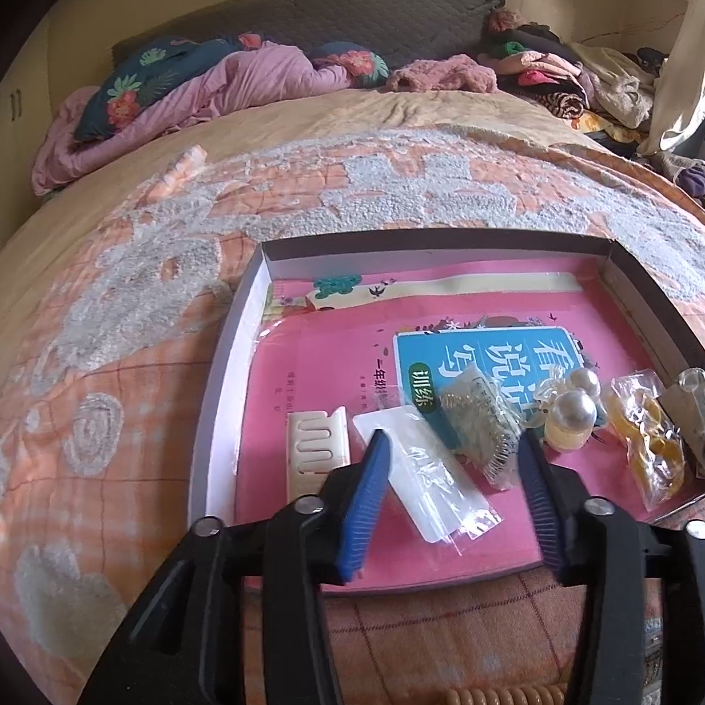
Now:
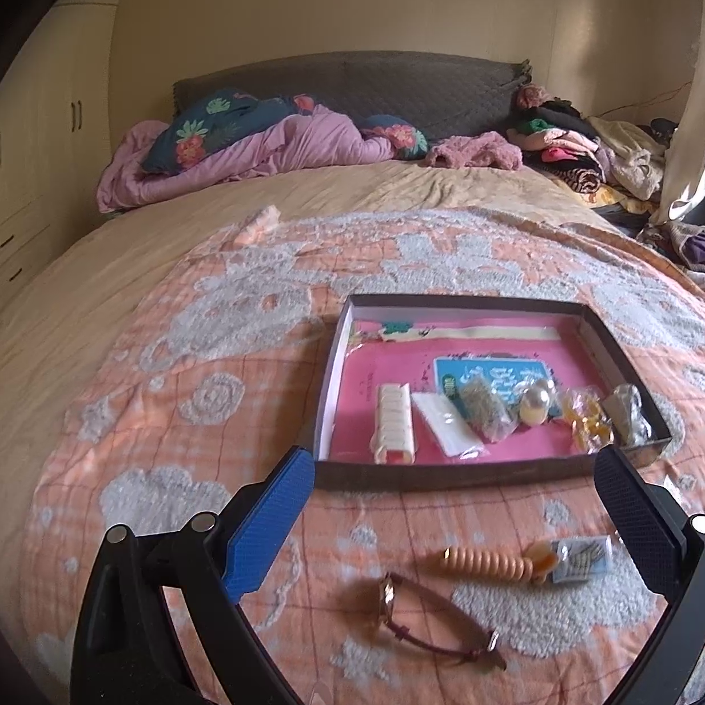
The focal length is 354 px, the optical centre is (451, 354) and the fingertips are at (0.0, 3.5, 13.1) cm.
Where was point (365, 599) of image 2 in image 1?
out of view
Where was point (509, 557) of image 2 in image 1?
[541, 686]
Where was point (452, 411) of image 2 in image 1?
[429, 442]
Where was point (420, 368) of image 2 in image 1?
[372, 355]
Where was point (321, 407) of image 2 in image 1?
[203, 444]
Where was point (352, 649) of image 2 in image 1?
out of view
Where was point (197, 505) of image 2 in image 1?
[92, 609]
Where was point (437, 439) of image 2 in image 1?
[406, 506]
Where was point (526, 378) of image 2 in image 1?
[545, 361]
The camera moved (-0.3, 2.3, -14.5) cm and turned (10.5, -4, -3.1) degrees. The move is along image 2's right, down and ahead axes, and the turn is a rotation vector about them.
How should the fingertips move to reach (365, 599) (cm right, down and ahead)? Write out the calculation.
Same point in image 1: out of view, so can't triangulate
Estimated depth ≈ 18.4 cm
Right of the camera ≈ -5.6 cm
Down from the camera ≈ 16.0 cm
From the fingertips = (right, down, depth) - fingertips = (-5.6, 16.0, 18.4) - (0.0, 3.5, 13.1) = (-5.6, 12.5, 5.3) cm
Between the fingers? no
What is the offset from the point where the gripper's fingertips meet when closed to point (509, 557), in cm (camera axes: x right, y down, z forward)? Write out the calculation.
Same point in image 1: (541, 686)
Lens distortion: too large to triangulate
Estimated depth ≈ 20.6 cm
Right of the camera ≈ 3.9 cm
Down from the camera ≈ 13.6 cm
From the fingertips = (right, down, depth) - fingertips = (3.9, 13.6, 20.6) - (0.0, 3.5, 13.1) = (3.9, 10.1, 7.5) cm
Between the fingers? no
